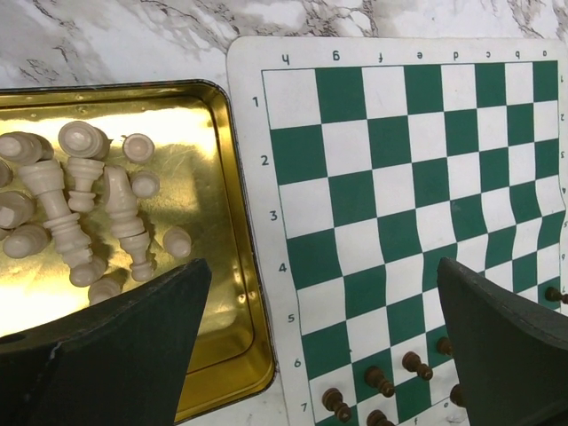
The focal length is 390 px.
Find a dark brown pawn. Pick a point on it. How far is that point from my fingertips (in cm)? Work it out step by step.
Where the fingertips would meet: at (321, 266), depth ≈ 14.9 cm
Dark brown pawn: at (414, 366), depth ≈ 31.7 cm
Forward = object depth - fingertip depth = 31.7 - 14.9 = 16.8 cm
Right of the fingertips ≈ 6.8 cm
Down from the fingertips ≈ 10.4 cm
Distance = √(forward² + right² + down²) = √(16.8² + 6.8² + 10.4²) = 20.9 cm
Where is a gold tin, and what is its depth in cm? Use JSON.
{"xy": [19, 295], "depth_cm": 19.8}
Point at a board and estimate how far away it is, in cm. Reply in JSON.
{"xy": [401, 132], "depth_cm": 29.9}
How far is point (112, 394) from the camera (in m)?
0.085
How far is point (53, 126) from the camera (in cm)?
19.6
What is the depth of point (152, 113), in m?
0.218
